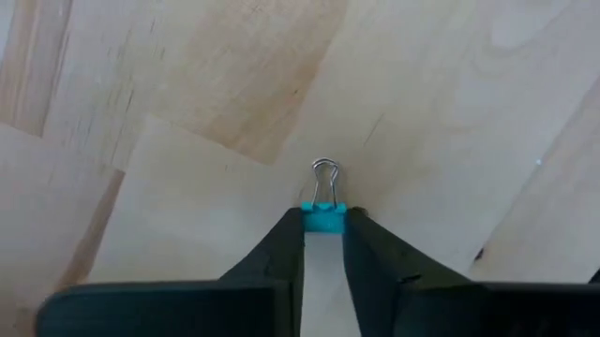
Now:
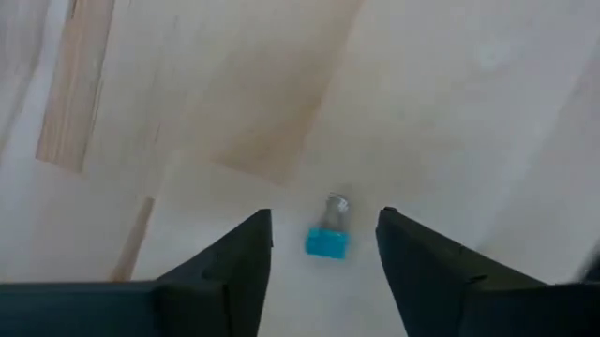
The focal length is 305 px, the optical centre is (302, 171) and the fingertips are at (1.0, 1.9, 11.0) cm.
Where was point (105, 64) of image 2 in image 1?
[72, 13]
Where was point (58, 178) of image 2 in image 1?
[13, 143]
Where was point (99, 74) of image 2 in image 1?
[66, 24]
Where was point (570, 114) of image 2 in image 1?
out of view
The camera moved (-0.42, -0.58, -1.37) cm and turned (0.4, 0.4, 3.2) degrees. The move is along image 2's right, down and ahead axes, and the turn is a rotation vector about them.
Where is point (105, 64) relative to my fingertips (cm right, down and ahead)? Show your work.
Same point in image 1: (72, 13)
Lens distortion: small
Without the rotation = (72, 13) rotated by (-0.4, -0.4, -3.2) degrees = (61, 28)
Disparity in x = 61 - 105 = -44 px
Pixels from centre = 61 - 302 = -241 px
Depth = (focal length × move right - pixels from centre × move ahead) / disparity = (305 × (-0.42) - (-241) × (-1.37)) / (-44) = (-128.1 - 330.17) / (-44) = -458.27 / (-44) = 10.4 cm
Right of the camera = (x - centre x) × depth / focal length = (105 - 302) × 10.4 / 305 = -6.7 cm
Down from the camera = (y - centre y) × depth / focal length = (64 - 171) × 10.4 / 305 = -3.6 cm
From the fingertips = (right, down, depth) - fingertips = (-6.7, -3.6, 10.4) - (1.0, 1.9, 11.0) = (-7.7, -5.5, -0.6) cm
Would closing now pinch that exact spot? no
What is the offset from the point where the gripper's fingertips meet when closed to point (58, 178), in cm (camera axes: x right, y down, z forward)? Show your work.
Same point in image 1: (13, 143)
Lens distortion: small
Without the rotation = (13, 143) rotated by (-0.4, -0.4, -3.2) degrees = (8, 161)
Disparity in x = 8 - 58 = -50 px
Pixels from centre = 8 - 302 = -294 px
Depth = (focal length × move right - pixels from centre × move ahead) / disparity = (305 × (-0.42) - (-294) × (-1.37)) / (-50) = (-128.1 - 402.78) / (-50) = -530.88 / (-50) = 10.6 cm
Right of the camera = (x - centre x) × depth / focal length = (58 - 302) × 10.6 / 305 = -8.5 cm
Down from the camera = (y - centre y) × depth / focal length = (178 - 171) × 10.6 / 305 = 0.2 cm
From the fingertips = (right, down, depth) - fingertips = (-8.5, 0.2, 10.6) - (1.0, 1.9, 11.0) = (-9.5, -1.7, -0.4) cm
Would closing now pinch that exact spot? no
